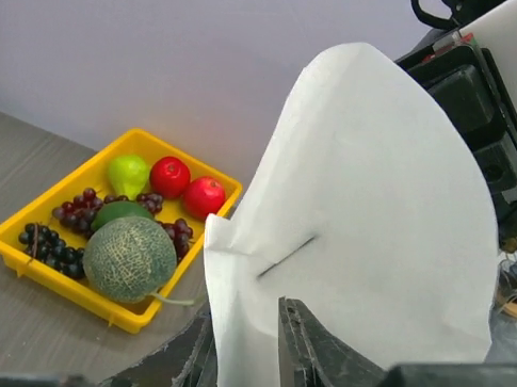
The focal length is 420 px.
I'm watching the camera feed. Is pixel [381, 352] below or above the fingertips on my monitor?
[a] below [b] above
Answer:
[a]
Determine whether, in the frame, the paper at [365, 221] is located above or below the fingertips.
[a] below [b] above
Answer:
[b]
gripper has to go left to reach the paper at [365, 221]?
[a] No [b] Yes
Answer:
[a]
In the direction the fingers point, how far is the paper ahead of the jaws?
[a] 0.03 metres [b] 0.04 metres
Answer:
[b]
